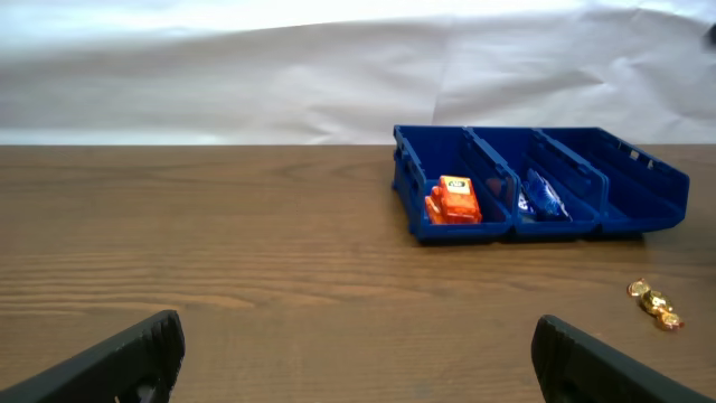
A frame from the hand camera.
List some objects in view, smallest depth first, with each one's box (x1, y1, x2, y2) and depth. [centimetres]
gold wrapped candy: [628, 278, 684, 330], 32.7 cm
blue plastic bin: [393, 125, 689, 241], 37.5 cm
orange snack packet: [439, 176, 482, 224], 39.3 cm
blue wrapped candy: [524, 168, 572, 221], 40.7 cm
orange snack packet: [425, 196, 445, 224], 41.7 cm
blue wrapped candy: [518, 188, 537, 222], 41.9 cm

